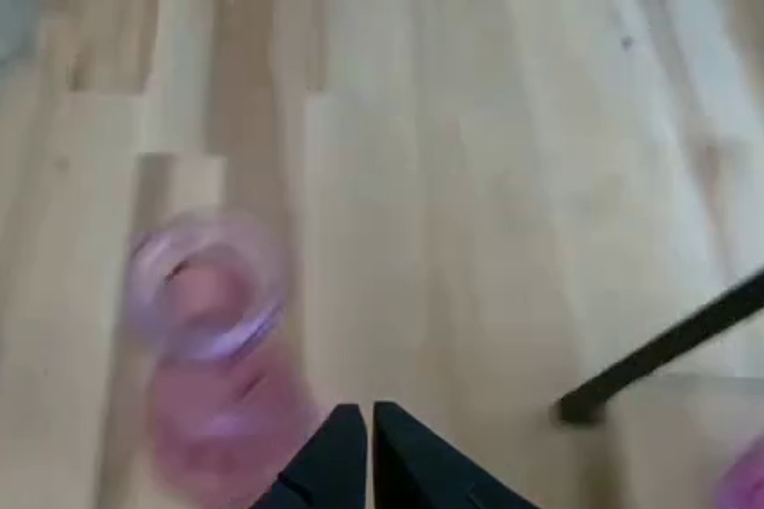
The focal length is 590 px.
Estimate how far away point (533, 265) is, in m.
0.301
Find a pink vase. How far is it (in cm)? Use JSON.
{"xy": [210, 270], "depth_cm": 12.9}
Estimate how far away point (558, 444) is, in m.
0.265
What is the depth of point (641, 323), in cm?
29.3
